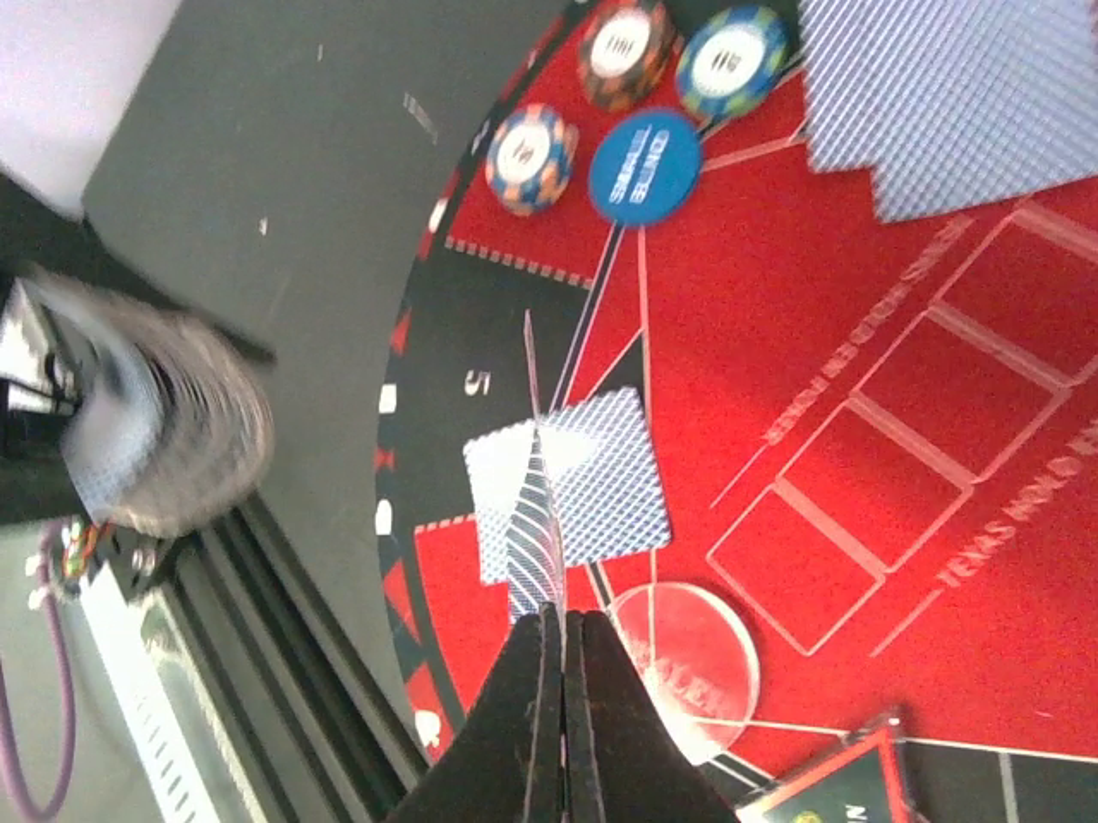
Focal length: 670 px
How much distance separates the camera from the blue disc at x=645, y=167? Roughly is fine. The camera is 27 centimetres from the blue disc at x=645, y=167.
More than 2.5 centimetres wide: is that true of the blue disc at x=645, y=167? yes
